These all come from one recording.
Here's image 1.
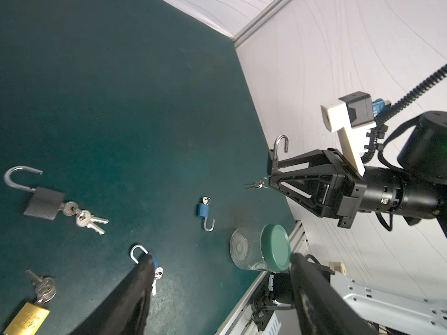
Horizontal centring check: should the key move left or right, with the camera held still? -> right
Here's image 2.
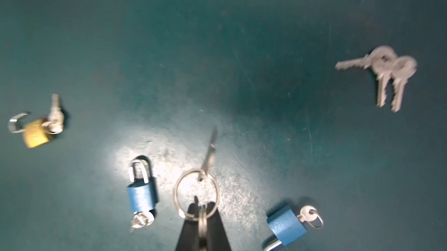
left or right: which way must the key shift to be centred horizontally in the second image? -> left
